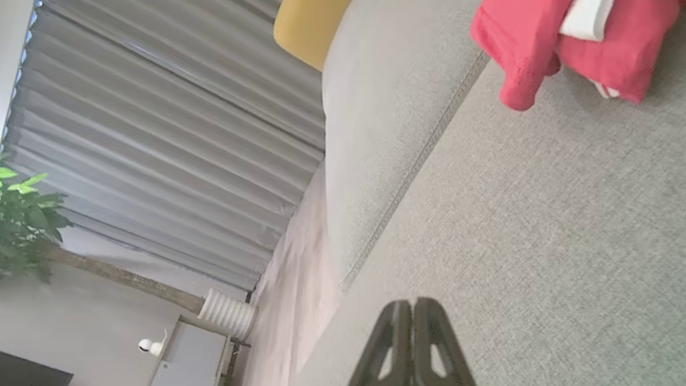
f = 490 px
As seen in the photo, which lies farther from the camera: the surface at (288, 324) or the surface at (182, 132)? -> the surface at (182, 132)
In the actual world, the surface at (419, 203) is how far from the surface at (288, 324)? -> approximately 2.21 meters
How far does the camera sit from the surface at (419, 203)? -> approximately 0.38 meters
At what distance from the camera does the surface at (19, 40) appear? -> approximately 3.54 meters
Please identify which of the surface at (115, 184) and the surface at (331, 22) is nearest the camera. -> the surface at (331, 22)
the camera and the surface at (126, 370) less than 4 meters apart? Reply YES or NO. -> YES
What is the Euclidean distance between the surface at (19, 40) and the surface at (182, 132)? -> approximately 1.08 meters
